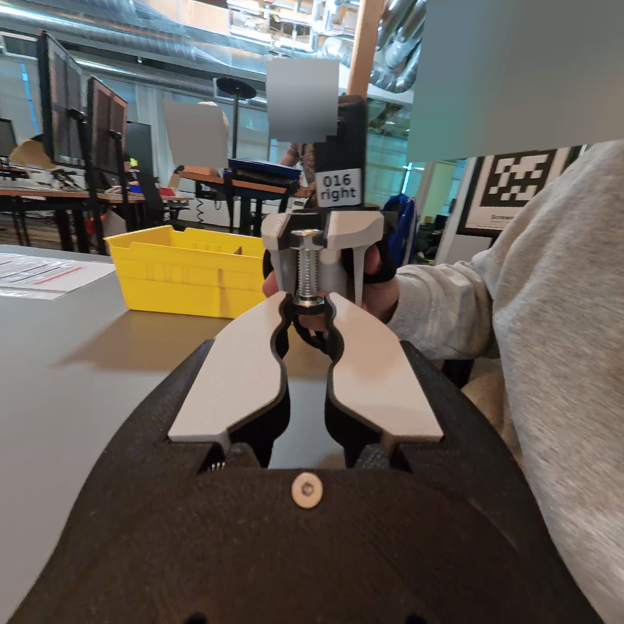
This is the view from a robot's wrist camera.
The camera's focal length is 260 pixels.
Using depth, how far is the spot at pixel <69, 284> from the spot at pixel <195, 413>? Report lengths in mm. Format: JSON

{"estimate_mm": 538}

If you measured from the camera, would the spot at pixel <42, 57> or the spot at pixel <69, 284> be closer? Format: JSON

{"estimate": "spot at pixel <69, 284>"}

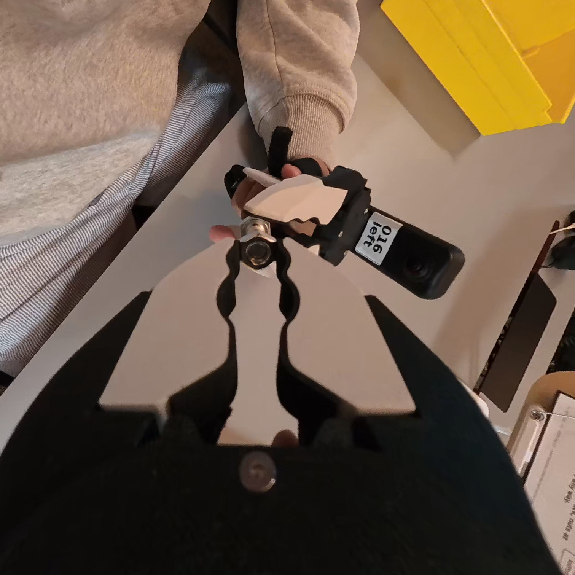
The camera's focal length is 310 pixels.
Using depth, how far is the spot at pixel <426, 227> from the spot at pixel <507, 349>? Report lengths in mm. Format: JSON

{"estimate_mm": 306}

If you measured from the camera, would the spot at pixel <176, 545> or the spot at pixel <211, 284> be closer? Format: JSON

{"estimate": "spot at pixel <176, 545>"}

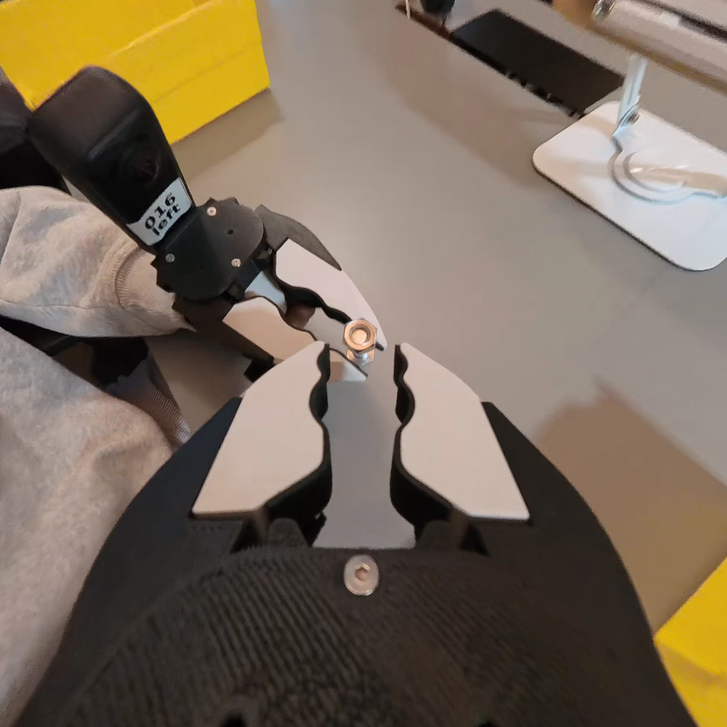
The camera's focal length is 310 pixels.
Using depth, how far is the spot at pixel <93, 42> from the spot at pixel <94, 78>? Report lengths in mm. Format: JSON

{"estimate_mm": 542}

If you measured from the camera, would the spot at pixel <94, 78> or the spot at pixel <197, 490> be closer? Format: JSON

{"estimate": "spot at pixel <197, 490>"}

